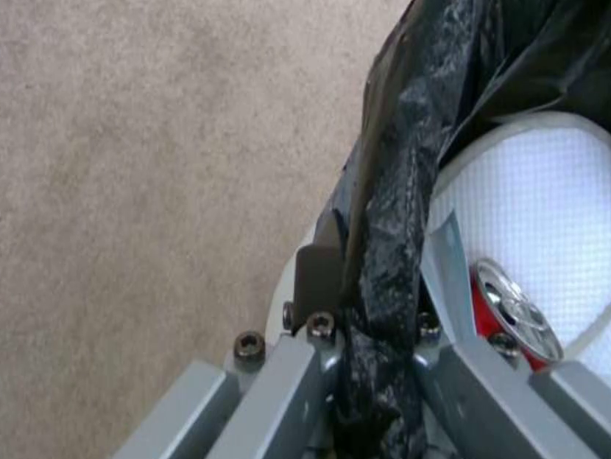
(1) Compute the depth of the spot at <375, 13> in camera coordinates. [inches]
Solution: 23.4 in.
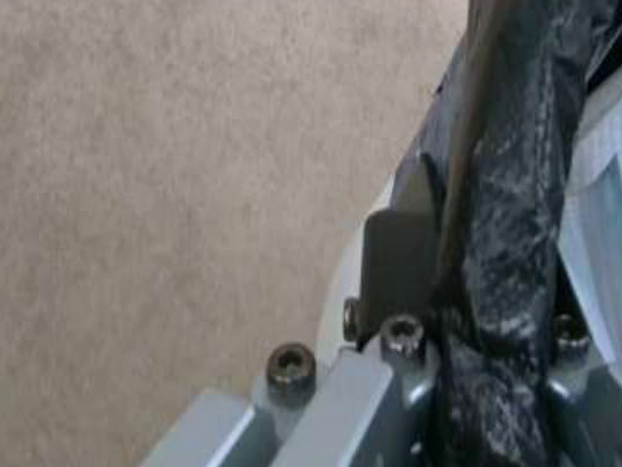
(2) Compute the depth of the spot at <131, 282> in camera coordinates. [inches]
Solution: 18.1 in.
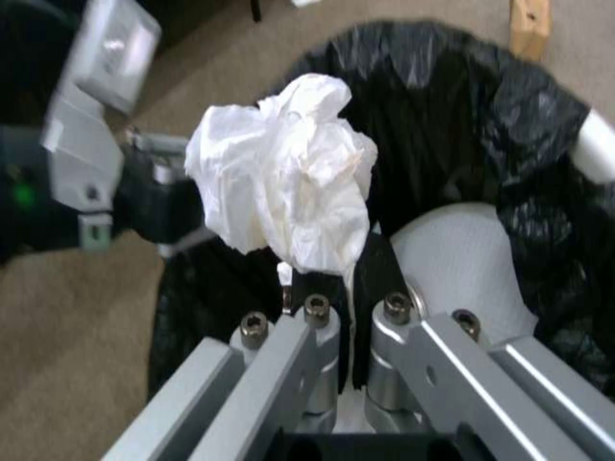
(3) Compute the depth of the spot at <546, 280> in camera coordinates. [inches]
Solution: 6.6 in.
